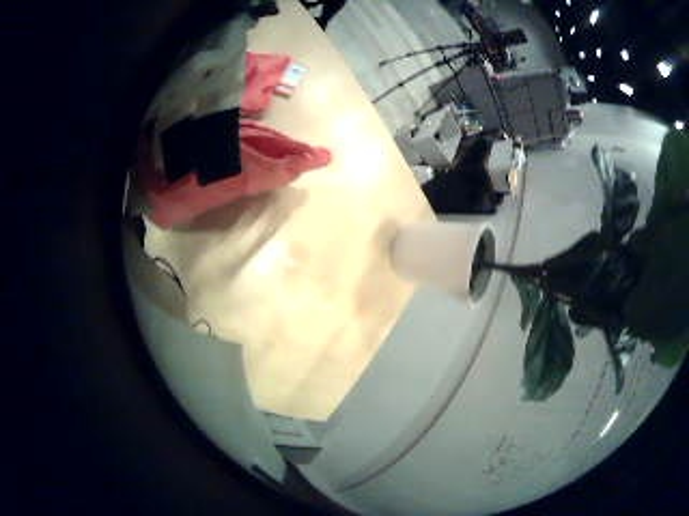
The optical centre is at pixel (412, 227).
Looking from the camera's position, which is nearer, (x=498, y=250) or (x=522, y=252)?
(x=522, y=252)

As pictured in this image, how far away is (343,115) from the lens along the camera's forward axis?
0.932 ft

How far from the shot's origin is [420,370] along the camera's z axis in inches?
24.74

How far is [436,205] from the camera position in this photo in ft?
4.680

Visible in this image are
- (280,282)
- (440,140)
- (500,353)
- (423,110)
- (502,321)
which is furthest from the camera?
(423,110)

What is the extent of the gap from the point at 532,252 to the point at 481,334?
53.3 cm

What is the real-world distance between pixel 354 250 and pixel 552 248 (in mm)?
1005

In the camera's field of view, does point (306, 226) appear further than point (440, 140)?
No

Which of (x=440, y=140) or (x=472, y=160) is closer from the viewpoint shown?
(x=472, y=160)

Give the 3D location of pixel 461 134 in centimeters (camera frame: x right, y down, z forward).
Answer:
(46.2, -88.7, 137.5)

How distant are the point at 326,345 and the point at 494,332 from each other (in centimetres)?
70.8

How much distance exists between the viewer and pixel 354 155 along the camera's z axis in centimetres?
31.6

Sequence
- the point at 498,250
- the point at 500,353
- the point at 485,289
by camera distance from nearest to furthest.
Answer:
the point at 485,289
the point at 500,353
the point at 498,250

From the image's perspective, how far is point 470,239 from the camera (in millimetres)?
287

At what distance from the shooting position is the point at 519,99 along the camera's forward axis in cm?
114.7

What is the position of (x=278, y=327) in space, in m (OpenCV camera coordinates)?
(-0.254, 0.190, 0.213)

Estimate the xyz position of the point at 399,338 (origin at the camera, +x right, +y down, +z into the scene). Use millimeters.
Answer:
(-79, 629, 797)

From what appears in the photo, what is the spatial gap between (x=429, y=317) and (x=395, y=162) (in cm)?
80.0

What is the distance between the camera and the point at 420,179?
1053 millimetres

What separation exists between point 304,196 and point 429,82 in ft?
7.357

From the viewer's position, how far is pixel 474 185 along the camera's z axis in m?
1.065

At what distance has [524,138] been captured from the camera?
1429mm

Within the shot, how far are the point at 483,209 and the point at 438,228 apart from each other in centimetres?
95.7
